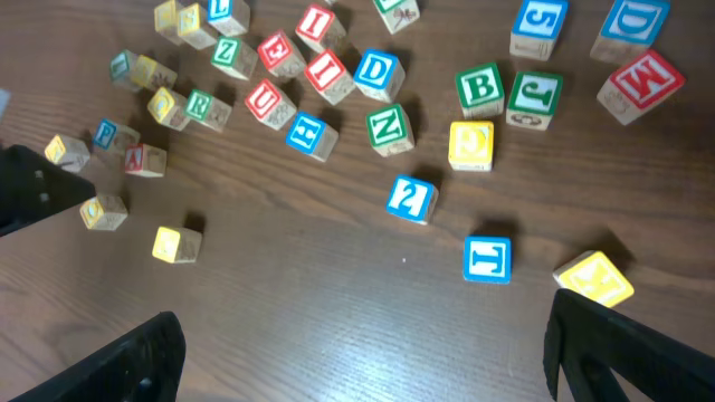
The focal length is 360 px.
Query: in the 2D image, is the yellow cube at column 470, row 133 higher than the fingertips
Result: yes
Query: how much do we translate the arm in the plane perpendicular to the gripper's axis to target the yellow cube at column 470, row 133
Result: 0.083 m right, 0.006 m up
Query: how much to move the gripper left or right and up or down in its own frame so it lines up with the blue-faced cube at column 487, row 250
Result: 0.091 m right, 0.064 m down
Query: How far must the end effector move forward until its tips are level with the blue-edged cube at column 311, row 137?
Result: 0.230 m
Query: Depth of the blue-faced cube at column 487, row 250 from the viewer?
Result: 0.248 m
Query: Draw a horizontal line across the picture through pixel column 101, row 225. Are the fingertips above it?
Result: no
